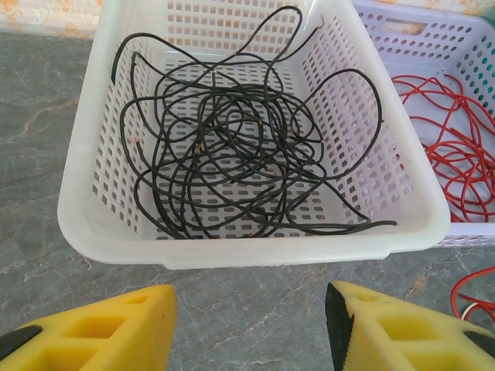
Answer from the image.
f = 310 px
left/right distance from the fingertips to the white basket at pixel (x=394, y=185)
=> Right by 12.3 centimeters.
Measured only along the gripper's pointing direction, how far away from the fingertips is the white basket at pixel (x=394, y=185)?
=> Approx. 16.1 centimeters.
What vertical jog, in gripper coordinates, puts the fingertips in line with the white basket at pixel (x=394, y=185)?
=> Down by 3.8 centimeters.
